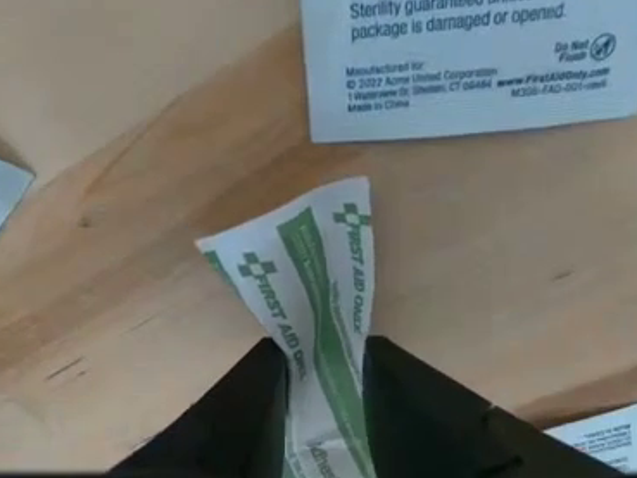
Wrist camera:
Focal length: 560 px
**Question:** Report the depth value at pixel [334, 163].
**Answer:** About 9.3 cm from the camera.

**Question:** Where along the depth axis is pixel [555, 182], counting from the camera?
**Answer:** The camera is 9.6 cm from pixel [555, 182].

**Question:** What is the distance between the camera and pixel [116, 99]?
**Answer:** I'd estimate 8.6 cm.

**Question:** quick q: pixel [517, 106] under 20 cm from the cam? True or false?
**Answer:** true

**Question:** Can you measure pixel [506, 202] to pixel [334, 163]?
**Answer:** About 3.0 cm, straight-line.

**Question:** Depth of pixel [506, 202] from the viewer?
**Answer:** Around 9.8 cm.

